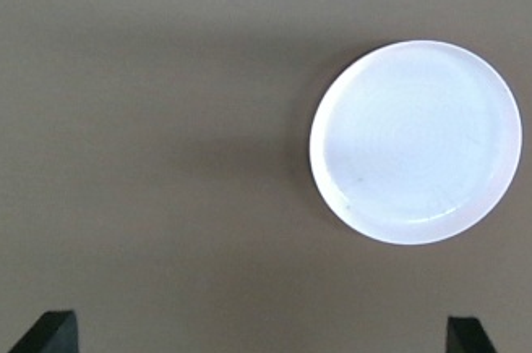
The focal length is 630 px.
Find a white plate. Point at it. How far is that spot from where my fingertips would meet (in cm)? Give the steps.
Where the fingertips would meet: at (267, 331), depth ≈ 16.4 cm
White plate: at (414, 144), depth ≈ 55.6 cm
Forward = object depth - fingertip depth = 55.6 - 16.4 = 39.2 cm
Right of the fingertips ≈ 10.4 cm
Down from the fingertips ≈ -2.3 cm
Total distance = √(forward² + right² + down²) = √(39.2² + 10.4² + (-2.3)²) = 40.6 cm
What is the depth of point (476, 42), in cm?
54.2
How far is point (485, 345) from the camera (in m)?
0.132
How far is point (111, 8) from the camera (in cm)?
51.9
